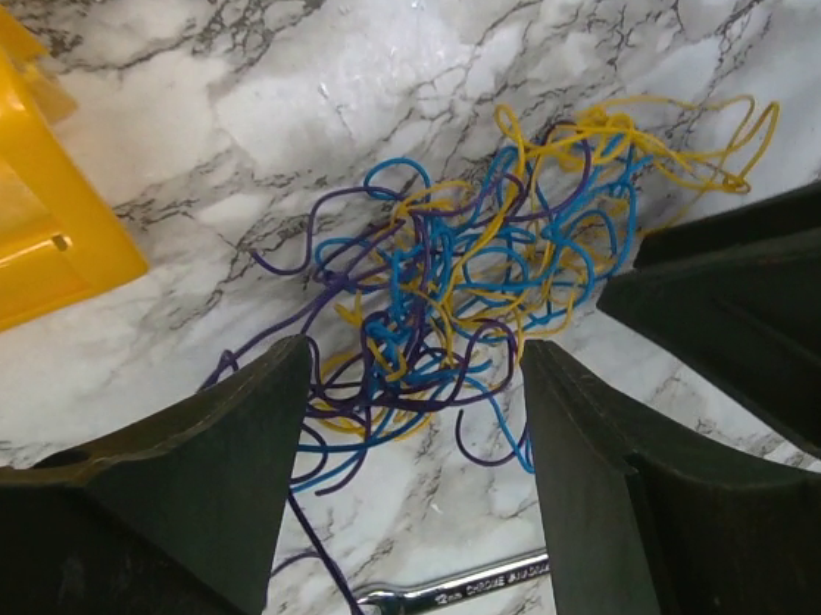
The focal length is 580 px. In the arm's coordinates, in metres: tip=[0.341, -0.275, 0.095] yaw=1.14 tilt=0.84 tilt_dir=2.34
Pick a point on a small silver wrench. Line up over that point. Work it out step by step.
Small silver wrench: at (400, 605)
Spot straight below the gripper: (354, 312)
Offset right in the image ≈ 0.018 m
Offset up in the image ≈ -0.128 m
Image right, in the arm's axes = (cos(yaw), sin(yaw)) = (cos(1.14), sin(1.14)) = (0.418, 0.909)
Image up, in the arm's axes = (-sin(yaw), cos(yaw)) = (-0.909, 0.418)
Move = offset right × image right + offset up × image up = 0.018 × (0.418, 0.909) + (-0.128) × (-0.909, 0.418) = (0.124, -0.037) m
Goal = tip + move = (0.341, -0.275) + (0.124, -0.037) = (0.465, -0.312) m
Distance to move = √(0.124² + (-0.037)²) = 0.129 m
Lined up before the move (within 0.02 m)? 0.129 ≥ 0.02, so no
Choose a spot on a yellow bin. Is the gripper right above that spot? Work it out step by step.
Yellow bin: at (50, 246)
Spot straight below the gripper: (354, 312)
Offset right in the image ≈ -0.087 m
Offset up in the image ≈ 0.028 m
Image right, in the arm's axes = (cos(yaw), sin(yaw)) = (cos(1.14), sin(1.14)) = (0.418, 0.909)
Image up, in the arm's axes = (-sin(yaw), cos(yaw)) = (-0.909, 0.418)
Move = offset right × image right + offset up × image up = -0.087 × (0.418, 0.909) + 0.028 × (-0.909, 0.418) = (-0.062, -0.067) m
Goal = tip + move = (0.341, -0.275) + (-0.062, -0.067) = (0.279, -0.342) m
Distance to move = √((-0.062)² + (-0.067)²) = 0.091 m
Lined up (within 0.02 m)? 0.091 ≥ 0.02, so no
